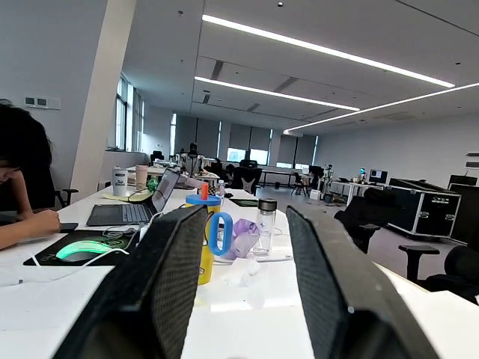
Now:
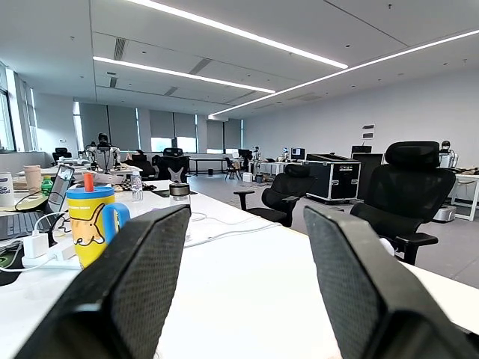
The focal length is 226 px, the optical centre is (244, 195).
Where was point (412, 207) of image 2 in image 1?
out of view
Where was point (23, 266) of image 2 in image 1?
hidden
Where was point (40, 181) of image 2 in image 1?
[146, 178]
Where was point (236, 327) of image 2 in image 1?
out of view
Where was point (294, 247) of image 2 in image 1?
hidden
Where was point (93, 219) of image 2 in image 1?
hidden
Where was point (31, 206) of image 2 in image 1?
[139, 199]
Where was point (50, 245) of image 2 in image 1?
hidden
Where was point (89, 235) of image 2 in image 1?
hidden
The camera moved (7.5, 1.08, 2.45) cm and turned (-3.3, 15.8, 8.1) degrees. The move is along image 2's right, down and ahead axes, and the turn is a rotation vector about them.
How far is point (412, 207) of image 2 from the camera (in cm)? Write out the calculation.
In image 1: out of view, so can't triangulate
Estimated depth: about 129.6 cm
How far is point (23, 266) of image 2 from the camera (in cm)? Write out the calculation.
In image 1: hidden, so can't triangulate
Estimated depth: about 55.4 cm
